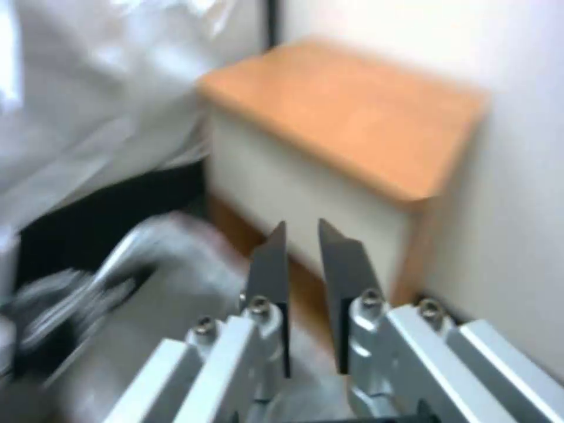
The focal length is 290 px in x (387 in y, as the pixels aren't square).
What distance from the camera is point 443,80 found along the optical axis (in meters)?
0.540

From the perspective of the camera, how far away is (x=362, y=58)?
60.4 cm

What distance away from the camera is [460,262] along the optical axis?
2.143ft

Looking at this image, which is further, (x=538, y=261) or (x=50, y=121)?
(x=538, y=261)

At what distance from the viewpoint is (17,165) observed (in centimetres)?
32.9

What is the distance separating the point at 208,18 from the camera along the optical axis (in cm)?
51.6

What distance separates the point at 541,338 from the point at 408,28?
561 millimetres

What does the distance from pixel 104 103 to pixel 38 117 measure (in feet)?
0.236

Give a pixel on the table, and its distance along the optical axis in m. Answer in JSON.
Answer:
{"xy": [347, 117], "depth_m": 0.417}

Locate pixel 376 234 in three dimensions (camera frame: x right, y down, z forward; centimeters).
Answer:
(11.4, 2.3, 35.1)

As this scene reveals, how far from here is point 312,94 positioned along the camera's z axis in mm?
470

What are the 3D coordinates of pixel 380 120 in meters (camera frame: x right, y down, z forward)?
(0.142, -0.097, 0.415)

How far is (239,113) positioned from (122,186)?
0.219 meters

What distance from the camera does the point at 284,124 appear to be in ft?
1.290

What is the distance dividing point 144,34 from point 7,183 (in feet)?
0.796

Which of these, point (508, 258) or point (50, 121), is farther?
point (508, 258)

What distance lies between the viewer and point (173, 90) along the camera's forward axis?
1.645 ft

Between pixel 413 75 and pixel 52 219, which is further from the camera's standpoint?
pixel 413 75
